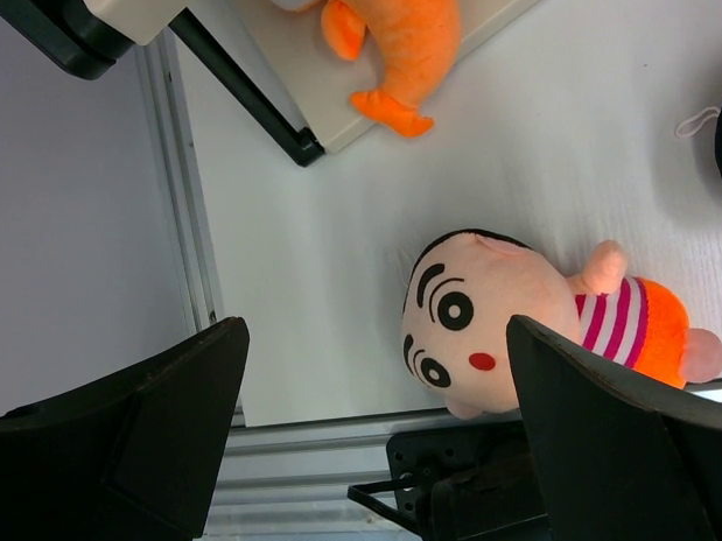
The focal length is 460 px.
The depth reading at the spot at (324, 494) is thirty-nine centimetres.
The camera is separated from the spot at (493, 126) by thirty-three centimetres.
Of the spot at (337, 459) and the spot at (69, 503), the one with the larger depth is the spot at (337, 459).
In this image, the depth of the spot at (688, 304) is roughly thirty centimetres.
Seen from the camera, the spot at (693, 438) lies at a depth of six centimetres.
